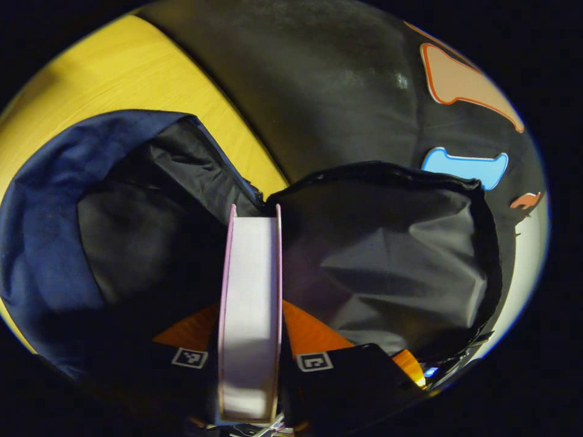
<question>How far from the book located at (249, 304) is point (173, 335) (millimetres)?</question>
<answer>48 mm</answer>
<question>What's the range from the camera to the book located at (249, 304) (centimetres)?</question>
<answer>9.5 cm</answer>
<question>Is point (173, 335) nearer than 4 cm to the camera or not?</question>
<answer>no</answer>
